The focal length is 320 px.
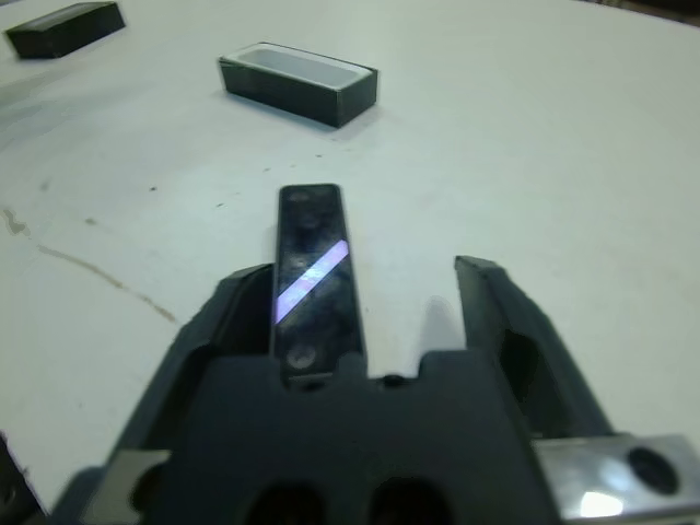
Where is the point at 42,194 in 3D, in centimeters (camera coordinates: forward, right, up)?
(15.7, -15.9, 4.3)

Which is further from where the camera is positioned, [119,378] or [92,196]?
[92,196]

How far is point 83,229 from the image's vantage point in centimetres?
14.0

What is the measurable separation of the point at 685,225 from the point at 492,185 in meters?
0.093

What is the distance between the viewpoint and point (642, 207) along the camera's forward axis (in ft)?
0.529

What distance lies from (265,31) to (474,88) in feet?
0.759

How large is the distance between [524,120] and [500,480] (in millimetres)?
233

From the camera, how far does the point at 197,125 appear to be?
0.206 metres

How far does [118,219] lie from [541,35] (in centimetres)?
41.9

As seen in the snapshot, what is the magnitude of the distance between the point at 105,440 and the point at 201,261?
0.218 feet

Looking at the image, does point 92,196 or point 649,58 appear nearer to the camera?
point 92,196

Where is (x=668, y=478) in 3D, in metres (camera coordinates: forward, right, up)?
(0.043, 0.043, -0.028)

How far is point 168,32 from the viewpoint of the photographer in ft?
1.092

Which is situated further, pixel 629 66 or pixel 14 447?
pixel 629 66

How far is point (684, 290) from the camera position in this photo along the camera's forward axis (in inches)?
5.07

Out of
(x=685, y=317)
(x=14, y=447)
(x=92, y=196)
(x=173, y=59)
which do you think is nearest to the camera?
(x=14, y=447)

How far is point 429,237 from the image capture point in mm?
143

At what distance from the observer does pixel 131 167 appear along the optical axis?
0.173 meters

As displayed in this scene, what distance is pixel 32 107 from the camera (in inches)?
8.86

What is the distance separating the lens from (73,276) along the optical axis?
0.123 metres

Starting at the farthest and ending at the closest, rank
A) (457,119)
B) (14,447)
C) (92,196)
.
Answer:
(457,119), (92,196), (14,447)

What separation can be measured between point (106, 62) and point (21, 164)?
169 millimetres

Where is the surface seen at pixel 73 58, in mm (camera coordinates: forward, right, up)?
(290, -268, 207)
